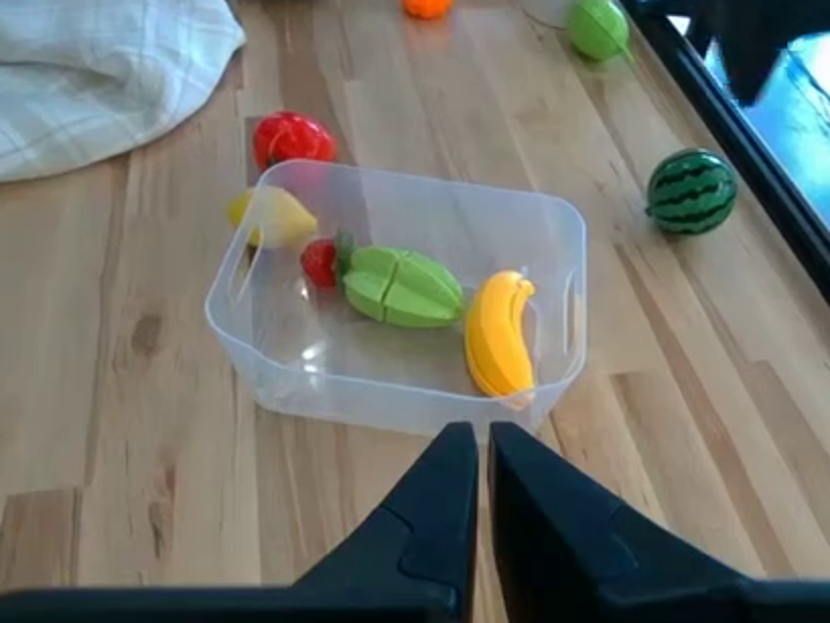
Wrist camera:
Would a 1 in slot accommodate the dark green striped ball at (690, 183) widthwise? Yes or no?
No
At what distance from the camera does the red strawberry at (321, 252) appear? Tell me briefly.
17.7 in from the camera.
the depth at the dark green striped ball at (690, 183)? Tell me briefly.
About 18.8 in from the camera.
